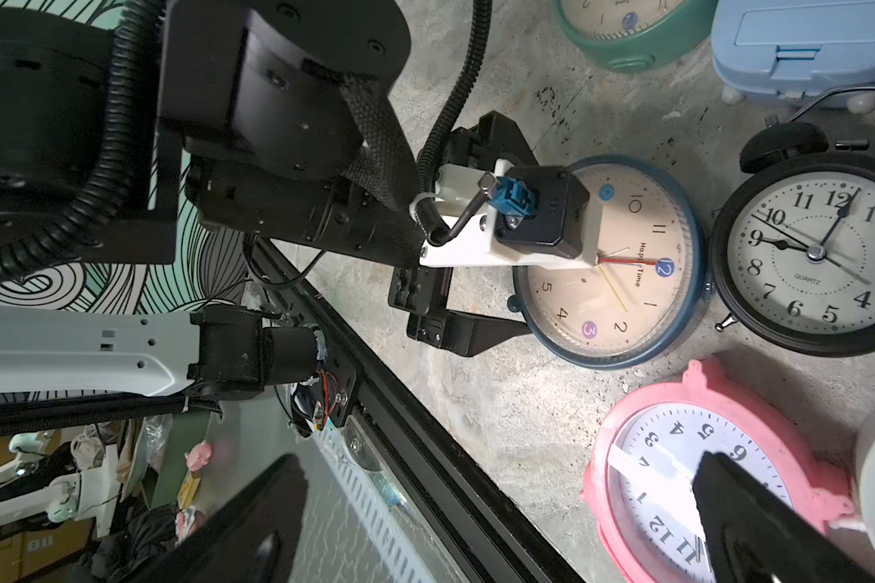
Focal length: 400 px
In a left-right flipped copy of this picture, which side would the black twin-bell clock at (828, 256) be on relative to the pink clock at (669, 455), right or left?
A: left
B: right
A
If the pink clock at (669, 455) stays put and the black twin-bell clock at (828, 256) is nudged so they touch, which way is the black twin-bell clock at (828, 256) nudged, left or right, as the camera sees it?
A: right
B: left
B
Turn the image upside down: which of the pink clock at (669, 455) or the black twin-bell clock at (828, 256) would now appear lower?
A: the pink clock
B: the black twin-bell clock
B
